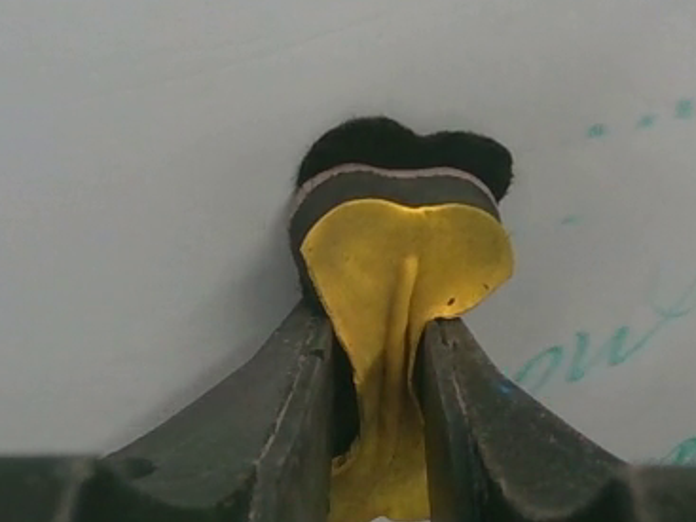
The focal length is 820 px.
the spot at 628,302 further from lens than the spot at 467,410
Yes.
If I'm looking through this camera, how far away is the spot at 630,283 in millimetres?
186
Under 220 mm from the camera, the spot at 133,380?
Yes.
